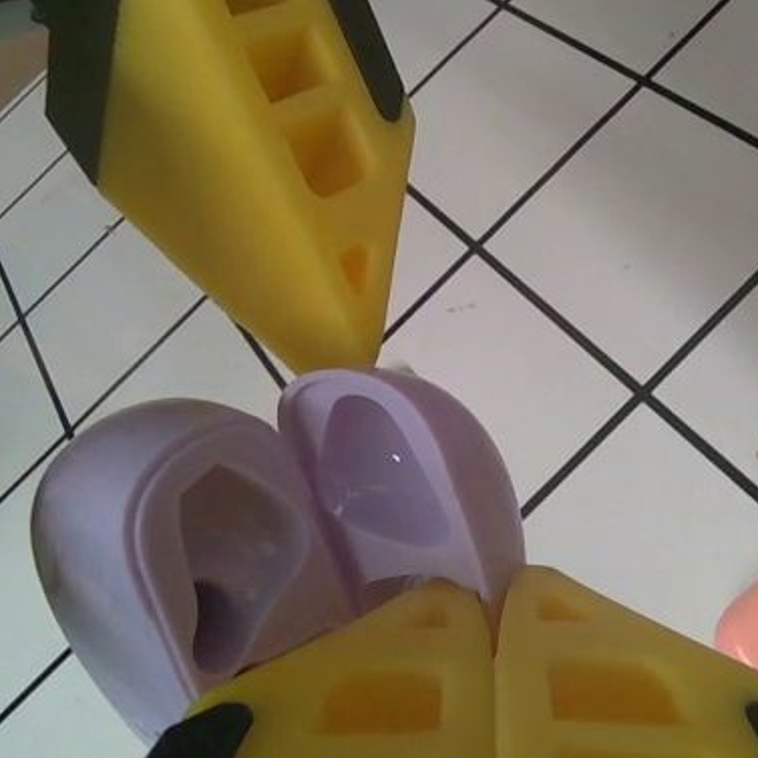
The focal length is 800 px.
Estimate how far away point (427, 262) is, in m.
0.34
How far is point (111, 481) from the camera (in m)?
0.07
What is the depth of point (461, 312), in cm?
32.2
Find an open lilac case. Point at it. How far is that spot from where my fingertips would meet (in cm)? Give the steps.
Where the fingertips would meet: at (495, 621), depth ≈ 9.3 cm
Open lilac case: at (175, 541), depth ≈ 7.3 cm
Forward = object depth − fingertip depth = 7.3 − 9.3 = -2.0 cm
Right of the fingertips ≈ -3.0 cm
Down from the fingertips ≈ -1.5 cm
Total distance = √(forward² + right² + down²) = √((-2.0)² + (-3.0)² + (-1.5)²) = 3.9 cm
